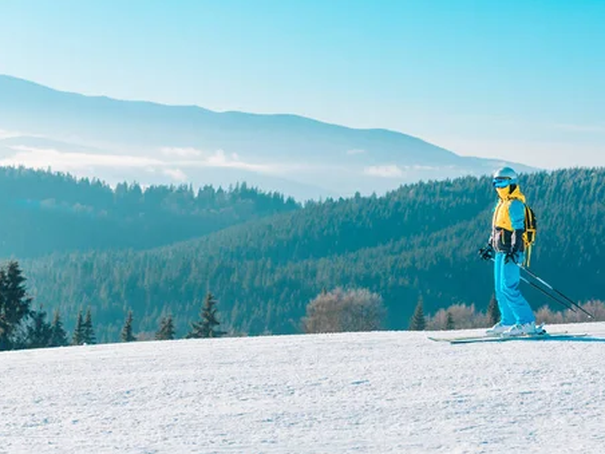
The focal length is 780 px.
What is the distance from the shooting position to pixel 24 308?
32779 mm

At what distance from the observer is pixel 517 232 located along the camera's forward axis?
40.1ft

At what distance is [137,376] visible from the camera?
9.84m

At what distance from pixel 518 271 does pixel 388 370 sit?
12.2 feet

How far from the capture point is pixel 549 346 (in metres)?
11.1

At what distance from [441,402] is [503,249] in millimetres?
5037

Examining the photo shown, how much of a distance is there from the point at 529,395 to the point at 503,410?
2.05 ft

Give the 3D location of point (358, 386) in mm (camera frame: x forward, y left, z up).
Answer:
(8753, -624, -1787)

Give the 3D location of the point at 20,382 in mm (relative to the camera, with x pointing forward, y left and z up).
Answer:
(9895, 3510, -1937)

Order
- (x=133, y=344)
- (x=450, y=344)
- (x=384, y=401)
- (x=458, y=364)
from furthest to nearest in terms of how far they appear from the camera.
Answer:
(x=133, y=344) → (x=450, y=344) → (x=458, y=364) → (x=384, y=401)

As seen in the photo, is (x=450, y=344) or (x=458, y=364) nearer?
(x=458, y=364)

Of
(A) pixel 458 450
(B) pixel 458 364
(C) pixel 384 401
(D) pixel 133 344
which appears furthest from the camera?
(D) pixel 133 344

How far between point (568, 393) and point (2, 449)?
5496 mm

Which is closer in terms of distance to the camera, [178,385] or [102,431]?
[102,431]

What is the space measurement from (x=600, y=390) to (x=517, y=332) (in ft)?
13.5

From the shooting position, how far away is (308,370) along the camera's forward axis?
32.3 feet

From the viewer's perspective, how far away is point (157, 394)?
8759 millimetres

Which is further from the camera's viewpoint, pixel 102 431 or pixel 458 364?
pixel 458 364

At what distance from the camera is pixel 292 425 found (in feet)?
23.9

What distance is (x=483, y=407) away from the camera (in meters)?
7.63

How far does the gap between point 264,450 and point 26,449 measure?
2068 mm

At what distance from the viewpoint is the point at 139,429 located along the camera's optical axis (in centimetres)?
735

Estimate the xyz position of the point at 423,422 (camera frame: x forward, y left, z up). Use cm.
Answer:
(723, -113, -182)
